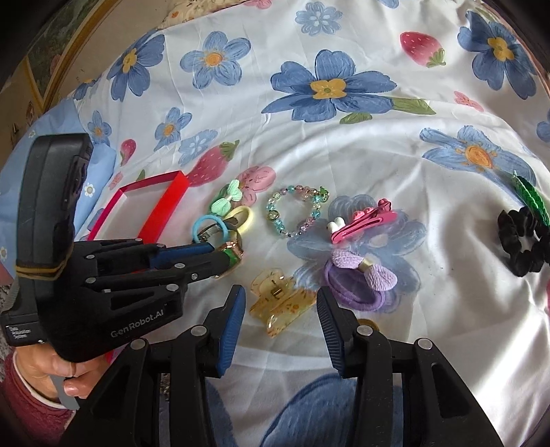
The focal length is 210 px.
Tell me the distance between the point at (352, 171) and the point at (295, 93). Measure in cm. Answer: 31.3
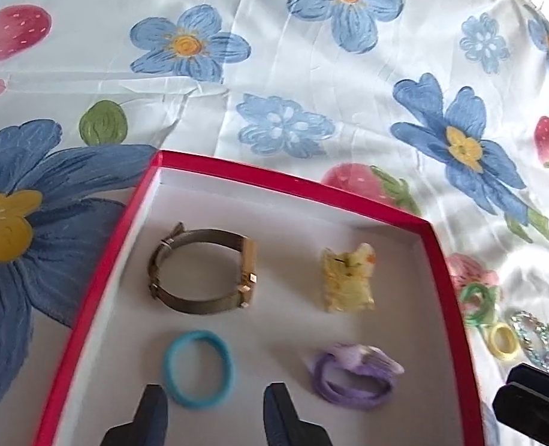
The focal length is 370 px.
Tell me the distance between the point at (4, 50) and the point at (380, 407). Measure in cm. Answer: 55.5
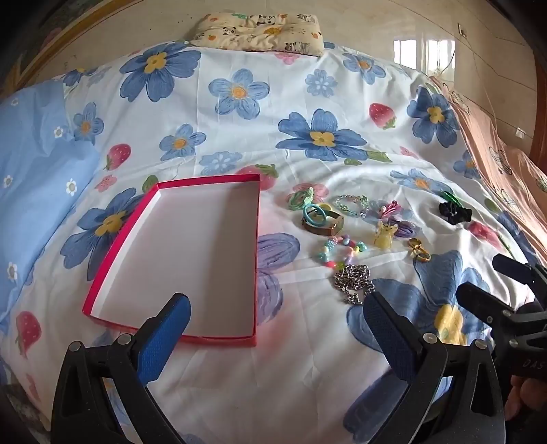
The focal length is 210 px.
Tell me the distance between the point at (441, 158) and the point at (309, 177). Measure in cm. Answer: 59.0
